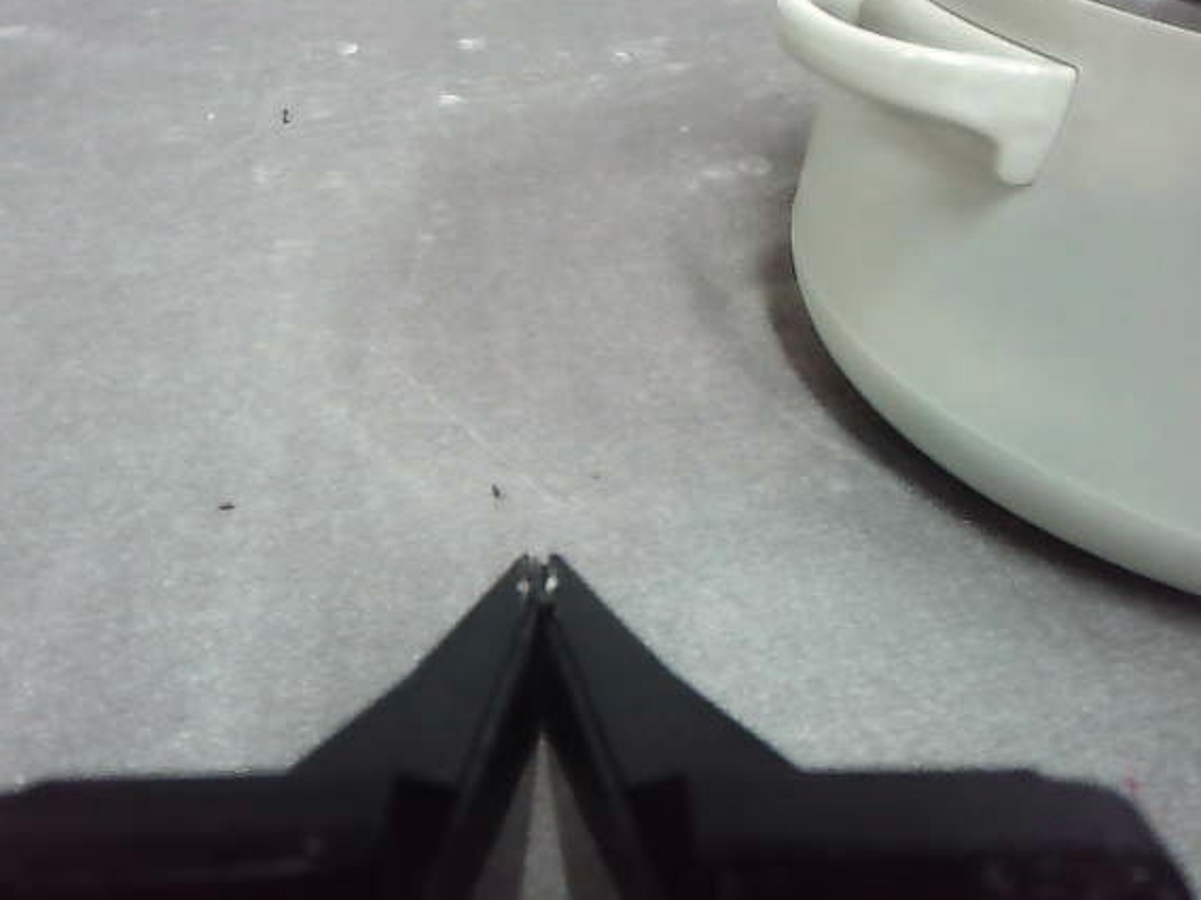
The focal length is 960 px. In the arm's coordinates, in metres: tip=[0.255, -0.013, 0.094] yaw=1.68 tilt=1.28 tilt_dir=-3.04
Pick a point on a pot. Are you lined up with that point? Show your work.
Pot: at (996, 217)
Where the gripper would land if it went straight down: (536, 889)
Error right in the image ≈ 0.098 m
Error up in the image ≈ 0.098 m
Image right, in the arm's axes = (cos(yaw), sin(yaw)) = (cos(1.68), sin(1.68)) = (-0.109, 0.994)
Image up, in the arm's axes = (-sin(yaw), cos(yaw)) = (-0.994, -0.109)
Move = error right × image right + error up × image up = 0.098 × (-0.109, 0.994) + 0.098 × (-0.994, -0.109) = (-0.108, 0.087) m
Target = tip + move = (0.255, -0.013) + (-0.108, 0.087) = (0.147, 0.074) m
Distance to move = √((-0.108)² + 0.087²) = 0.139 m
Lined up (within 0.02 m)? 0.139 ≥ 0.02, so no
